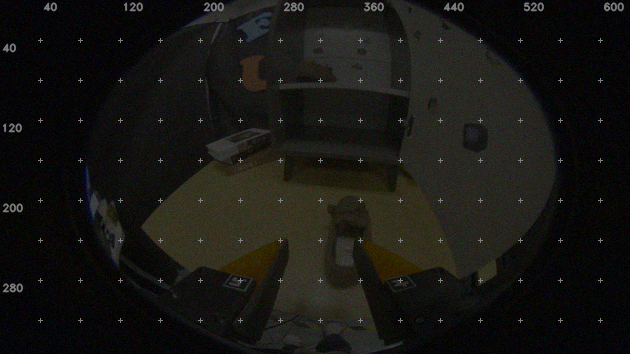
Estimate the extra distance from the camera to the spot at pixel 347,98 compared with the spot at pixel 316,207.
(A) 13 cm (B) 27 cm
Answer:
(A)
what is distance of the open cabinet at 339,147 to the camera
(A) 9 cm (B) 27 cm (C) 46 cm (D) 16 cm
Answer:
(C)
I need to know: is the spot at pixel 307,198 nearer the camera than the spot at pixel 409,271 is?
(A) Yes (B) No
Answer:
(B)
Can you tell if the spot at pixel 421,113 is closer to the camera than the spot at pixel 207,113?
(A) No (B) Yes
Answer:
(B)
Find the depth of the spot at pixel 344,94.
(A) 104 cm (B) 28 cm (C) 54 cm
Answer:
(C)
